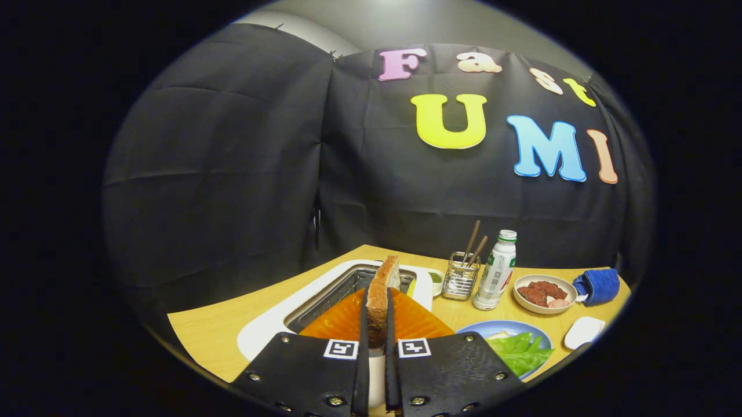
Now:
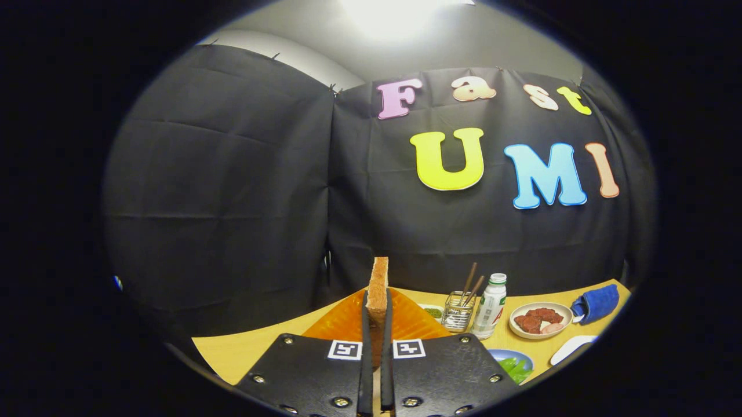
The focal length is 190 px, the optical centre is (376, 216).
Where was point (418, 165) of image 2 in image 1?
[418, 123]
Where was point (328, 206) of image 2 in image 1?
[320, 164]
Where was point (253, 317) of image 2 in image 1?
[237, 284]
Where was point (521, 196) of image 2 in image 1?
[522, 163]
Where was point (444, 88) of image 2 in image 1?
[448, 59]
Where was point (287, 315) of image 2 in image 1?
[273, 281]
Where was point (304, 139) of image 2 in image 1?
[299, 96]
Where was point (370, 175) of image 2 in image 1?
[366, 131]
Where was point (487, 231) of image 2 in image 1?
[486, 194]
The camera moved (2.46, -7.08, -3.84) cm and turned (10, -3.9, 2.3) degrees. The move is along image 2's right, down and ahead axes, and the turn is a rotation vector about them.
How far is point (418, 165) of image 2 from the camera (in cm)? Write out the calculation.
Same point in image 1: (418, 123)
Lens distortion: too large to triangulate
Depth by eye ≈ 76.9 cm
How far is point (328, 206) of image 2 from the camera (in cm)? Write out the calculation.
Same point in image 1: (320, 164)
Lens distortion: too large to triangulate
Depth by eye ≈ 99.2 cm
